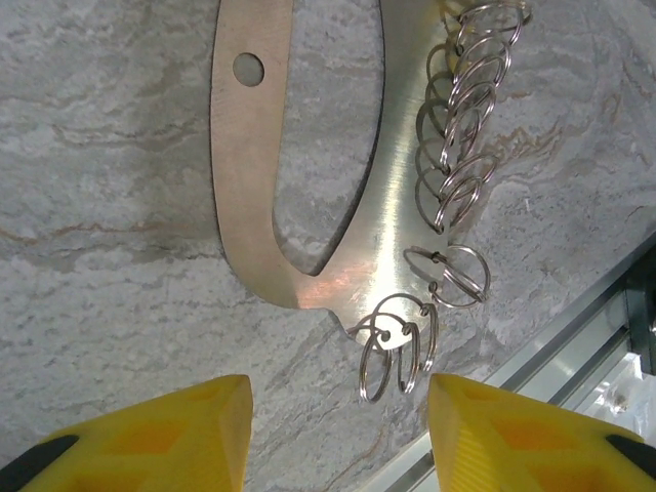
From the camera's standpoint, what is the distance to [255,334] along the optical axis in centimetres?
11.1

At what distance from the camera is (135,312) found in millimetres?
95

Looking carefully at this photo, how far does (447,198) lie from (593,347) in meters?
0.141

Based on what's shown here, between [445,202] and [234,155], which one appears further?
[445,202]

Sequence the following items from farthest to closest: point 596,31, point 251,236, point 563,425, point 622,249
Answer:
point 622,249
point 596,31
point 251,236
point 563,425

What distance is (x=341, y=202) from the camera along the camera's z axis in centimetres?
12.1

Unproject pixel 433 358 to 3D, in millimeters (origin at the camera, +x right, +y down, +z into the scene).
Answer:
(36, 40, 144)

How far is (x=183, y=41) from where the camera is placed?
94mm

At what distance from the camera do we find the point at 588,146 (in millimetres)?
185

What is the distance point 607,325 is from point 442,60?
0.572 ft

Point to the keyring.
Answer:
[448, 191]

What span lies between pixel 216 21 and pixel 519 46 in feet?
0.382

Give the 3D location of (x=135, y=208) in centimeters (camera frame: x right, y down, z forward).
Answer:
(-4.6, -0.9, 9.3)

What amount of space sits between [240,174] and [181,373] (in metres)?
0.053

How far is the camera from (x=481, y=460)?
0.062 meters

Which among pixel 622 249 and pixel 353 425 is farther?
pixel 622 249

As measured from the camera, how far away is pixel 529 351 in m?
0.181

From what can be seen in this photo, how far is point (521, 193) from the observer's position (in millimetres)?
163
